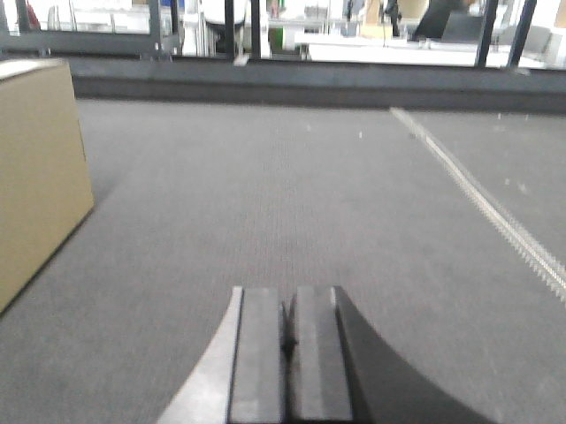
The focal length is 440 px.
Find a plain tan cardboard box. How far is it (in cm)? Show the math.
Pixel: (46, 193)
Endpoints: (46, 60), (46, 260)
Apparent span = 260 - 60 = 200 px
Actual span ≈ 17.1 cm
Depth = focal length × actual span / apparent span = 440 × 17.1 / 200 = 37.6 cm
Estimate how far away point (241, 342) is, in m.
0.090
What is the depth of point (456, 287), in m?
0.363
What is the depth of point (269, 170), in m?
0.594
